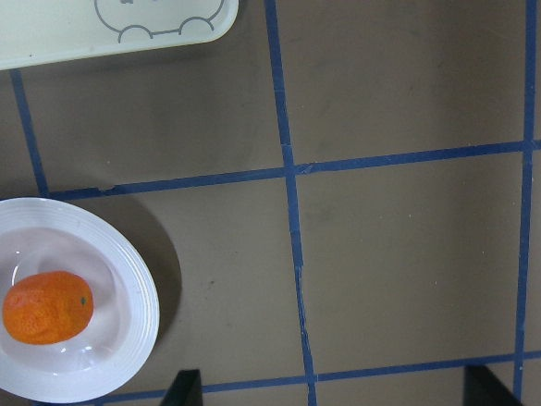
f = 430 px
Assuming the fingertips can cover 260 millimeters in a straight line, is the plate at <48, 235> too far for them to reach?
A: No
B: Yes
B: Yes
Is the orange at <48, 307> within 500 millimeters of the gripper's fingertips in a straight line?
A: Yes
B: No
A: Yes
